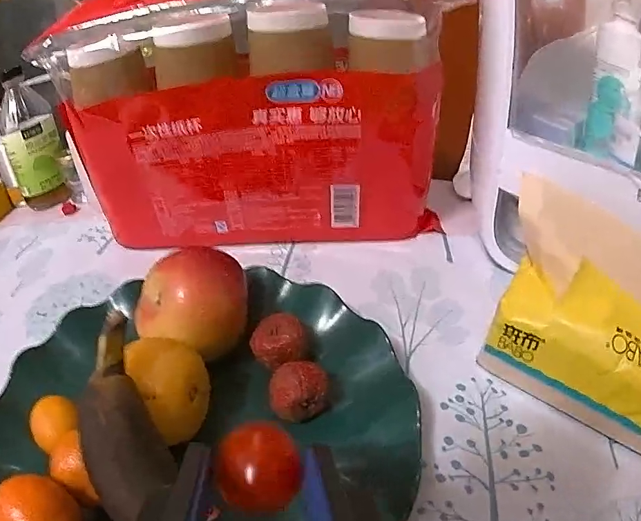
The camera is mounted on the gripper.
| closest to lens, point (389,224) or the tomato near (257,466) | the tomato near (257,466) |
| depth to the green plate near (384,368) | 8.5 in |
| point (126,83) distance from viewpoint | 10.5 in |
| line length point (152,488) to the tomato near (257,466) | 2.2 in |
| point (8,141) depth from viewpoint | 16.1 in |
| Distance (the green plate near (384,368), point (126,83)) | 10.2 in |
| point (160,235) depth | 13.6 in |
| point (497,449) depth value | 7.7 in |
